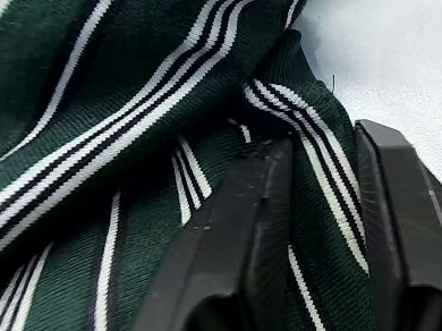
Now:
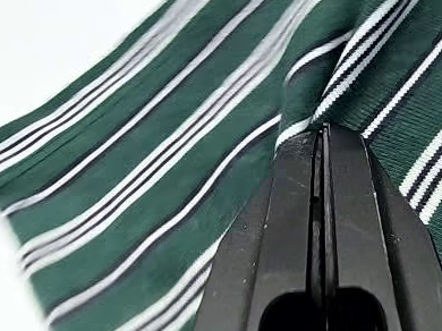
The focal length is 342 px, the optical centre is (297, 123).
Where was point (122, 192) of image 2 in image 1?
out of view
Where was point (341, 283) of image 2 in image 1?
on the gripper
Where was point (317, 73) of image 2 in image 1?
moved
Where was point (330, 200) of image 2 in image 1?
on the gripper
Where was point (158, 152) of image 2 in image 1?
out of view
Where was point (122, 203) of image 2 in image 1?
out of view
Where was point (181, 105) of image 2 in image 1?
out of view
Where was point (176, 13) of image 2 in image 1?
out of view
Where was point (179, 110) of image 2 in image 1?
out of view
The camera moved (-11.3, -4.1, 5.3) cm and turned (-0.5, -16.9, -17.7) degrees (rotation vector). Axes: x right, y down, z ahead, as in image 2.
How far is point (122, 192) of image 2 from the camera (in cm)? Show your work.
In image 1: out of view, so can't triangulate
Depth by eye ≈ 12.7 cm
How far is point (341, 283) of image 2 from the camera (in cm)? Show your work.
In image 1: it moves with the camera, so can't triangulate
Depth by eye ≈ 5.3 cm
